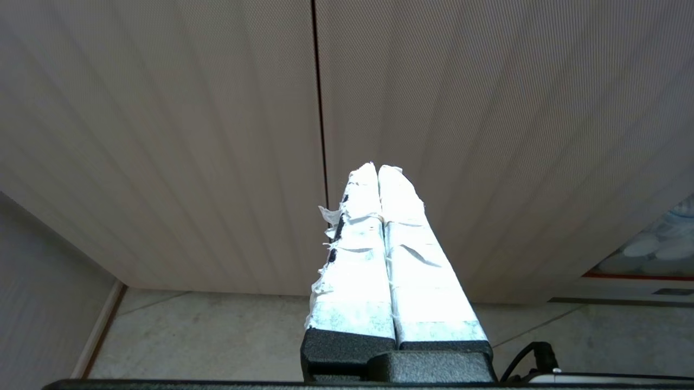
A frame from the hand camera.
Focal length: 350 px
How much is the distance from the floor located at (217, 336) to pixel (43, 359), in centimeters? -> 27.1
camera to the floor located at (217, 336) distance pls
Report lengths in centimeters. -> 69.9
What's the range from the camera to pixel (211, 305), in centimeters? -> 73.6
Give me the depth of pixel (366, 143). Report lengths in centimeters. -> 34.3
Estimate how far from the lens pixel (584, 206) is. Report lengths in centimeters. -> 41.4
Which is at less depth: pixel (43, 359) or pixel (436, 200)? -> pixel (436, 200)
Is pixel (428, 121) less than 70 cm out from the lens? (Y/N) -> Y
Depth reading at pixel (447, 119), in centimeters? -> 31.4
